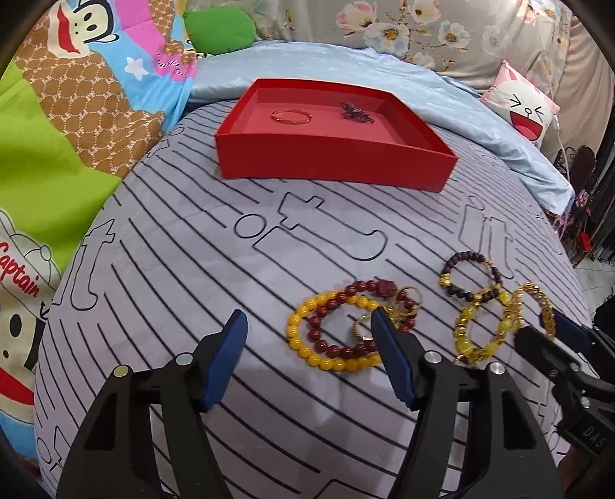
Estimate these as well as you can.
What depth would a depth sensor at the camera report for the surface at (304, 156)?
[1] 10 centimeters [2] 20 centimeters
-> 2
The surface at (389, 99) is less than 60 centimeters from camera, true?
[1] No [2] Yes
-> 2
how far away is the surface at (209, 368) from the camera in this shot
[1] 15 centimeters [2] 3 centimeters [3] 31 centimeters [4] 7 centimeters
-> 4
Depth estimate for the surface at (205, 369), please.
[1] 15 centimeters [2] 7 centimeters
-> 2
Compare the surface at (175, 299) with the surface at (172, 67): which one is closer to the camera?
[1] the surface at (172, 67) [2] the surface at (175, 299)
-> 2
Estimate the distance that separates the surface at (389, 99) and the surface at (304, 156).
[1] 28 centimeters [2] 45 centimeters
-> 1
